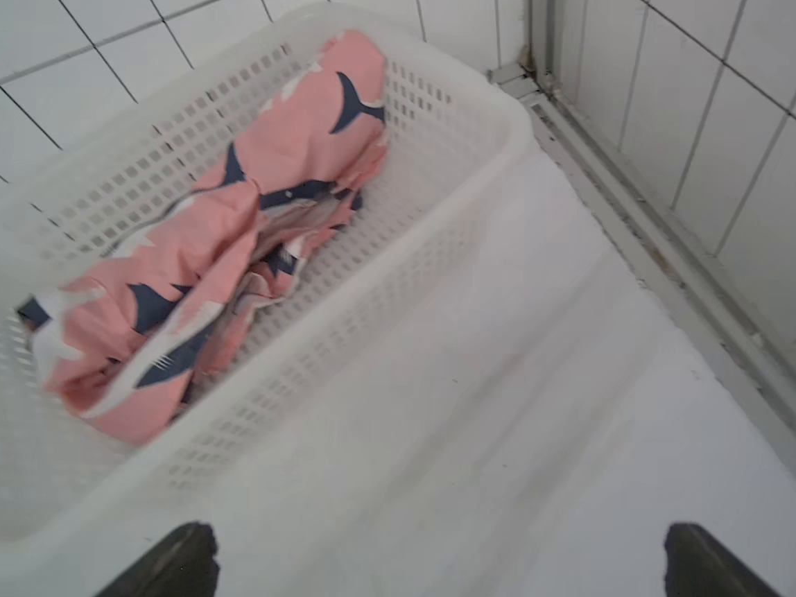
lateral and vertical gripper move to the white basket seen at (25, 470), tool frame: left: 0.223 metres and down: 0.104 metres
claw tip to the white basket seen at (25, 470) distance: 0.270 metres
